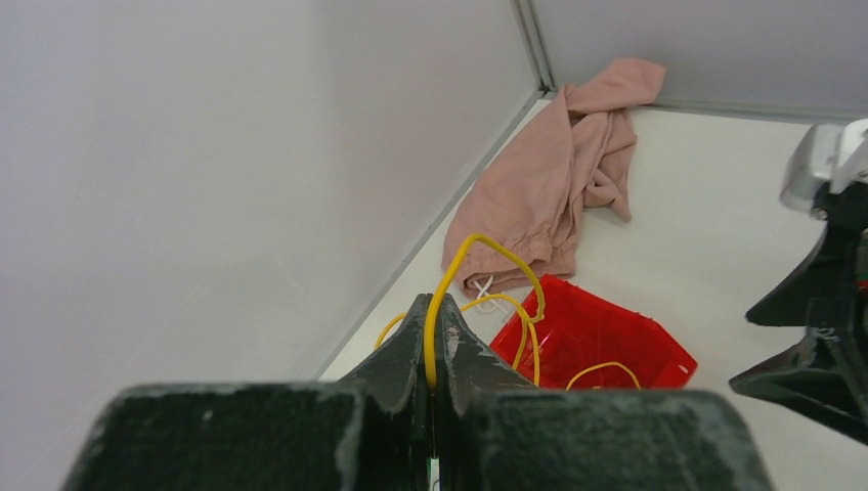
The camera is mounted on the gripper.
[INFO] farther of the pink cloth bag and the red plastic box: the pink cloth bag
